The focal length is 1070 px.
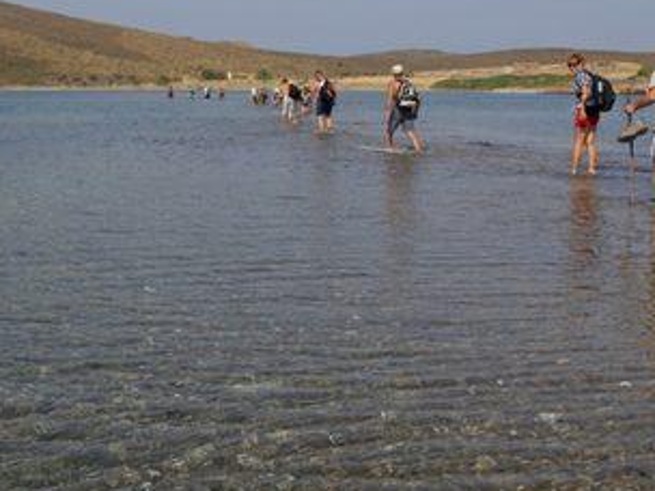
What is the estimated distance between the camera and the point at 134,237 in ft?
49.1

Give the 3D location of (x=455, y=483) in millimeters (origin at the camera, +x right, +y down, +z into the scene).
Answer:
(711, 1323, 6019)

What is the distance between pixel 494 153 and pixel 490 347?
26467 millimetres

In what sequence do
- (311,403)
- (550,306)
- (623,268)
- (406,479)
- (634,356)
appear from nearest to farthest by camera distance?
(406,479)
(311,403)
(634,356)
(550,306)
(623,268)

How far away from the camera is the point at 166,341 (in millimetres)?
9099

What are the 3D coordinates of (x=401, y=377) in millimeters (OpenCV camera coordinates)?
(553, 989, 8055)

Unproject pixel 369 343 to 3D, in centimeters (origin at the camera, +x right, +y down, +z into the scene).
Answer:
(35, 83, 909)

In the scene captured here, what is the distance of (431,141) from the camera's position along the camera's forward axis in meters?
41.6

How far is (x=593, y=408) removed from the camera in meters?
7.35

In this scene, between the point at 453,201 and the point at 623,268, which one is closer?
the point at 623,268

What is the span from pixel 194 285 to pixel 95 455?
520 centimetres

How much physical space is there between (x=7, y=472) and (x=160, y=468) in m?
0.88

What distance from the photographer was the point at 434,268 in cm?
1278

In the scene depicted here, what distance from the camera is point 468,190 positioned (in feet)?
73.4

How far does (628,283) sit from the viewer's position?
1203 centimetres

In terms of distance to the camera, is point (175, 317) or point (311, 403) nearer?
point (311, 403)

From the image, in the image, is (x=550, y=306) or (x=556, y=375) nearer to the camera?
(x=556, y=375)

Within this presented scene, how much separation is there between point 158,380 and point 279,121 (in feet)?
161

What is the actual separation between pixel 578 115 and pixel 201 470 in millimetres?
21052

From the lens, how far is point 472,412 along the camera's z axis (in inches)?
284

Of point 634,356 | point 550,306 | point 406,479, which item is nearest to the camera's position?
point 406,479

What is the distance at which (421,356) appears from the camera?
28.5 ft

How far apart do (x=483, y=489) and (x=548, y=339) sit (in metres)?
3.55
